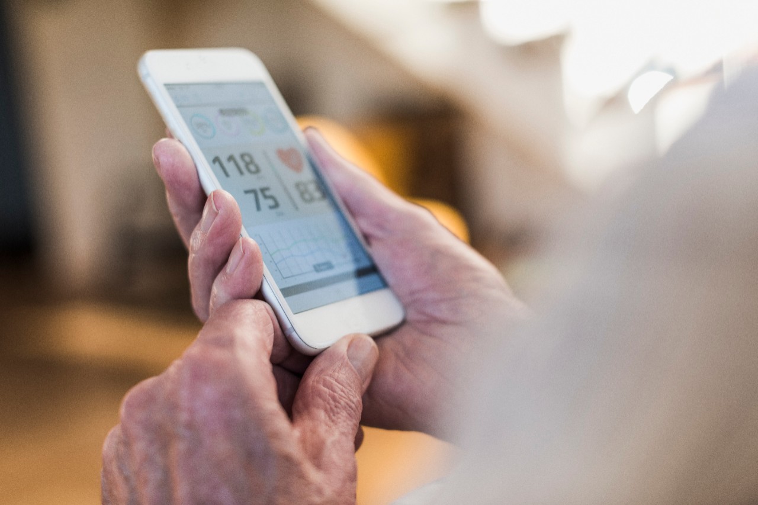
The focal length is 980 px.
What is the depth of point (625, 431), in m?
0.227
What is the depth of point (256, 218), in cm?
36.6
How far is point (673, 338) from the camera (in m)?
0.224
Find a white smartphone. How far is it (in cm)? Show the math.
Pixel: (272, 193)
Endpoints: (181, 50), (372, 334)
Apparent size = √((372 - 181)² + (334 - 50)²) = 342 px
True size ≈ 13.4 cm
Distance from the camera = focal length · true size / apparent size = 980 · 13.4 / 342 = 38.4 cm
